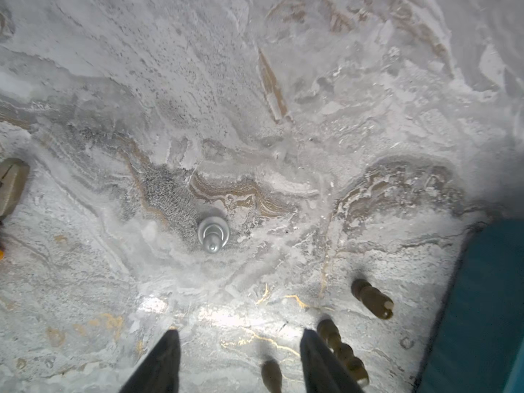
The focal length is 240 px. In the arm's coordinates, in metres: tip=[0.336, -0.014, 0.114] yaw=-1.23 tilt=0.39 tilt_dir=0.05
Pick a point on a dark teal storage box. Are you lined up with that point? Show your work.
Dark teal storage box: at (508, 380)
Where the gripper would land: (227, 260)
Offset right in the image ≈ 0.176 m
Offset up in the image ≈ -0.061 m
Image right, in the arm's axes = (cos(yaw), sin(yaw)) = (cos(-1.23), sin(-1.23)) = (0.334, -0.942)
Image up, in the arm's axes = (-sin(yaw), cos(yaw)) = (0.942, 0.334)
Move = offset right * image right + offset up * image up = 0.176 * (0.334, -0.942) + (-0.061) * (0.942, 0.334) = (0.001, -0.186) m
New position = tip + move = (0.336, -0.014) + (0.001, -0.186) = (0.337, -0.200) m
Distance to move = sqrt(0.001^2 + (-0.186)^2) = 0.186 m
Lined up (within 0.02 m)? 0.186 >= 0.02, so no
